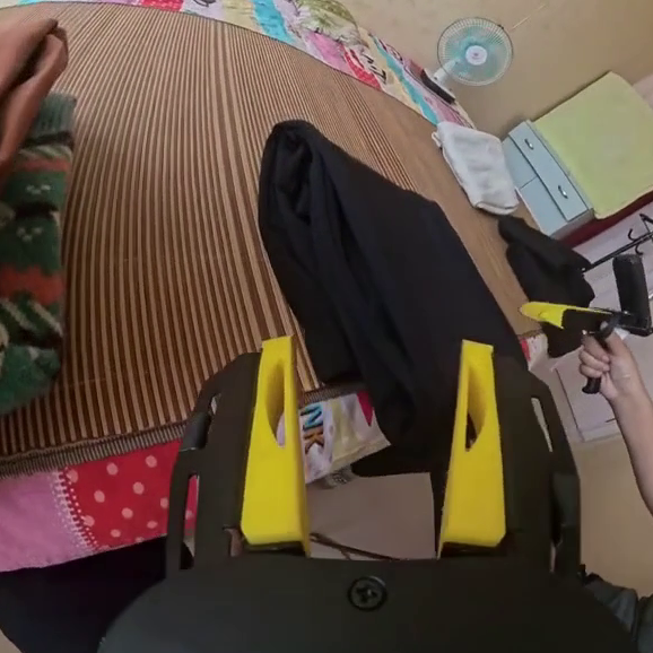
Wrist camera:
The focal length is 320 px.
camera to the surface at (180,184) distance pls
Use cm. Around 34.2 cm.
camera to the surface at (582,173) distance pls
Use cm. Around 183.9 cm.
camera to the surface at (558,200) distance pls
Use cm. Around 194.1 cm.
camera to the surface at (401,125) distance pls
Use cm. Around 85.9 cm.
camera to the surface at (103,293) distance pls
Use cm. Around 25.1 cm.
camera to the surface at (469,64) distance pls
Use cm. Around 129.0 cm.
